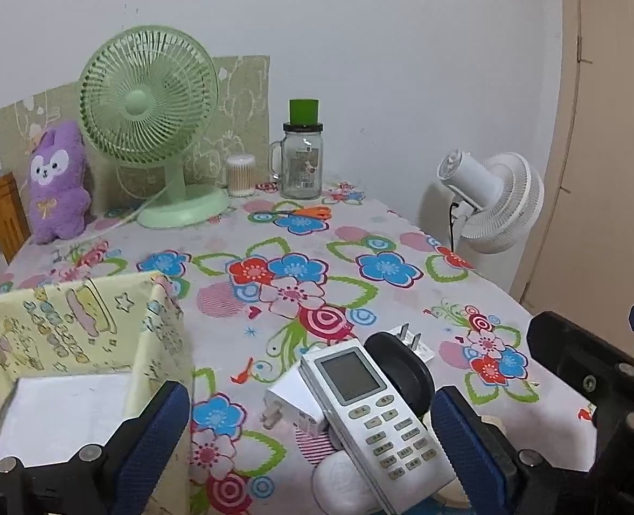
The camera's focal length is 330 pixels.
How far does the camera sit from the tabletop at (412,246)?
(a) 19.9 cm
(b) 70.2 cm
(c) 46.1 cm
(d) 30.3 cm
c
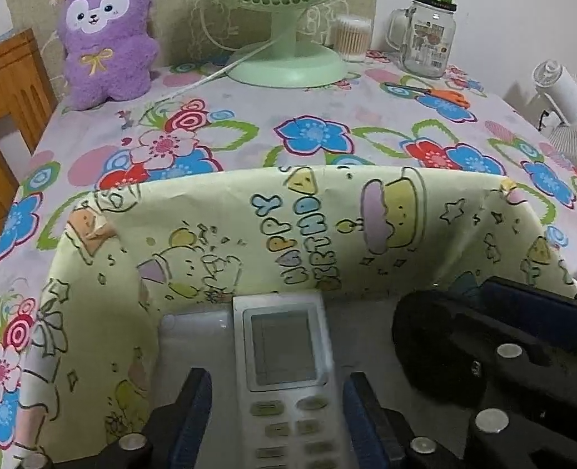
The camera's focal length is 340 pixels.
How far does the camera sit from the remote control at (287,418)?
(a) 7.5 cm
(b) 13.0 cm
b
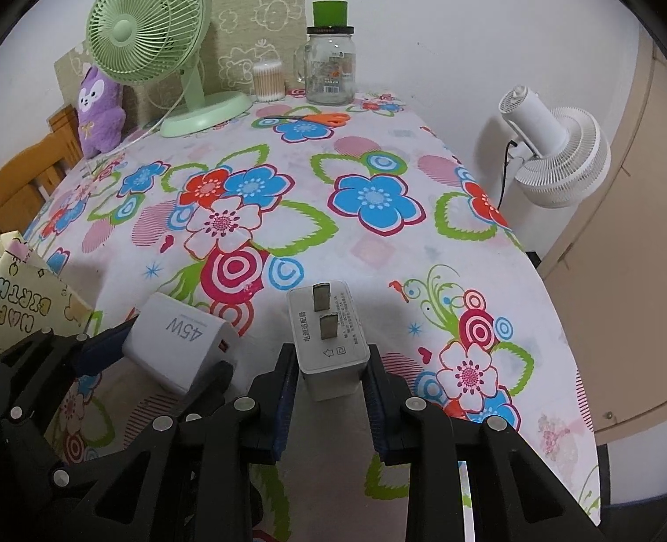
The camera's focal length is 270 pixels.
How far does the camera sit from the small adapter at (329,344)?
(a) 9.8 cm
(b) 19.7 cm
a
